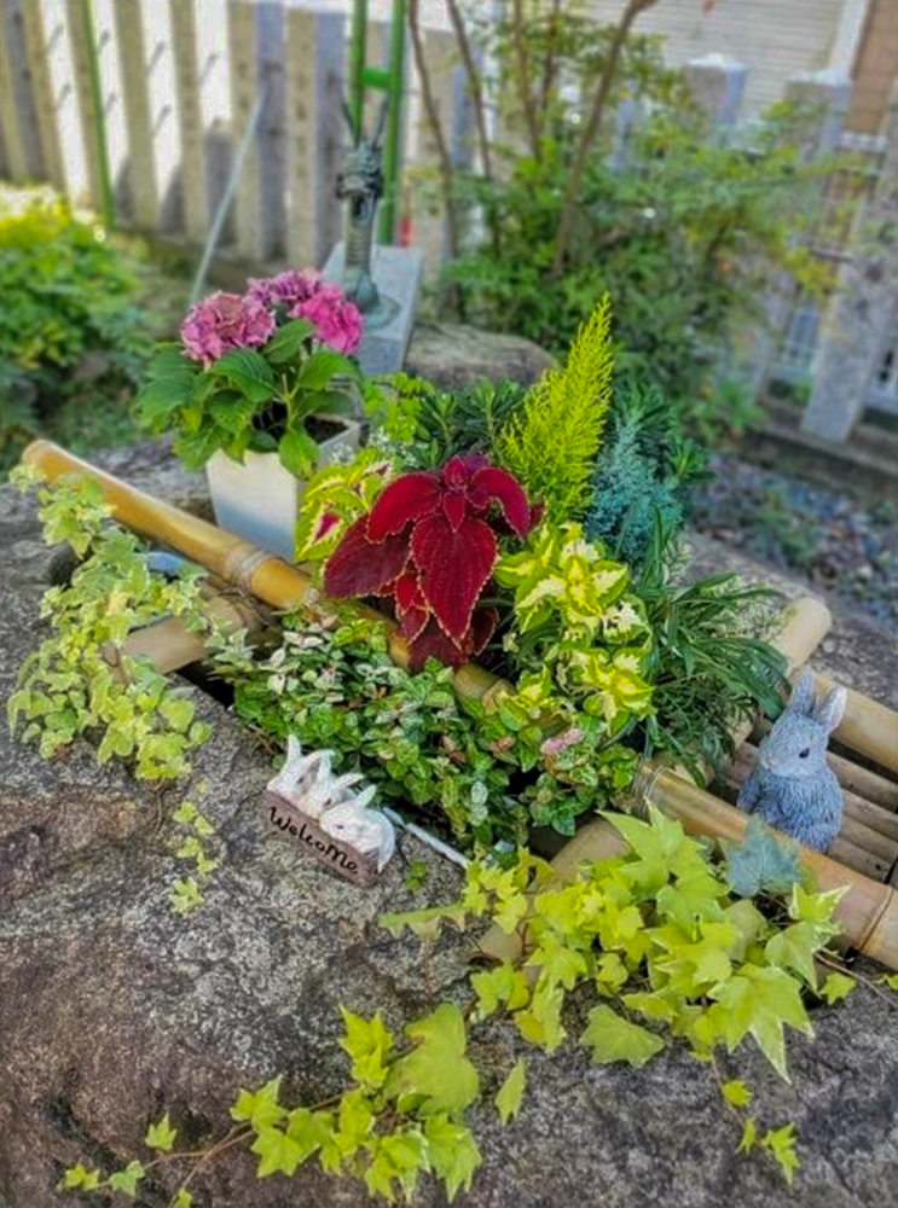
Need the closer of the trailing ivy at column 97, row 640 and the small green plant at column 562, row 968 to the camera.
the small green plant

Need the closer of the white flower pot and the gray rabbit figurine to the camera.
the gray rabbit figurine

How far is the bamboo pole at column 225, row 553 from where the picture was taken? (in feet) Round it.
about 5 feet

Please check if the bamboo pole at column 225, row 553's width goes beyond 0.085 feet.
yes

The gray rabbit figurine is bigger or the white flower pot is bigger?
the white flower pot

